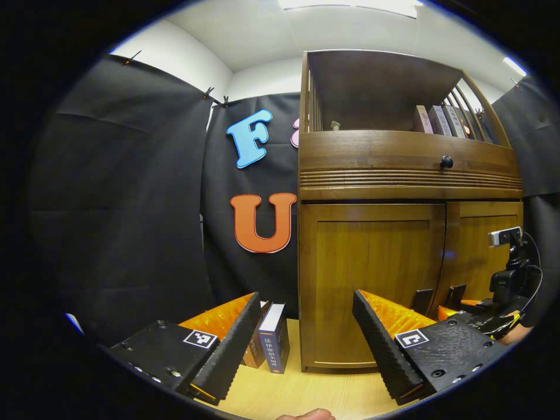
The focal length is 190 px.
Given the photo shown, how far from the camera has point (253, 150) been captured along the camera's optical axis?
0.85m

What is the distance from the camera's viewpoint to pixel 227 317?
100mm

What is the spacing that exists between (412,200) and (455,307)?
28.7 centimetres

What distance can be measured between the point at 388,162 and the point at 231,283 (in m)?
0.91

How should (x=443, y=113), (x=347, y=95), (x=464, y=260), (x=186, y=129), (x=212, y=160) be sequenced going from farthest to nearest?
(x=212, y=160) > (x=186, y=129) > (x=347, y=95) > (x=443, y=113) > (x=464, y=260)

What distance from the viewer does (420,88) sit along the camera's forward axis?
0.41m

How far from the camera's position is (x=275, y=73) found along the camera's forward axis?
4.117 ft

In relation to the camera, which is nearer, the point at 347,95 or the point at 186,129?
the point at 347,95

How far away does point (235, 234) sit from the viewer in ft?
2.79

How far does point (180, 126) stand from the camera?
0.71 meters

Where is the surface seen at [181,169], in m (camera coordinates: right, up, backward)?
(-0.452, 0.204, -0.745)

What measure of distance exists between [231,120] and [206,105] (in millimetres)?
185

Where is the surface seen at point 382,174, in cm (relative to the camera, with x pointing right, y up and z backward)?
(16.4, 6.7, -26.5)

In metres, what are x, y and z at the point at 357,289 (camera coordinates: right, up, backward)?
(0.133, -0.161, -0.282)

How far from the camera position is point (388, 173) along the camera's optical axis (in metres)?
0.26

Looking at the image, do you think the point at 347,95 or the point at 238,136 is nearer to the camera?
the point at 347,95

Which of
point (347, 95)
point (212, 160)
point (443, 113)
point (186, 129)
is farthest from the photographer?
point (212, 160)

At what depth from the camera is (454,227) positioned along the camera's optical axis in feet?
0.71

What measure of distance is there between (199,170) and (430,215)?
0.90 meters

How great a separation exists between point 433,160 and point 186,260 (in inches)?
36.49

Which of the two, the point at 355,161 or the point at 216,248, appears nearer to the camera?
the point at 355,161

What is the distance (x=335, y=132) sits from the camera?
0.981 ft

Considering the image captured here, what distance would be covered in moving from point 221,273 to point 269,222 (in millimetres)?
406
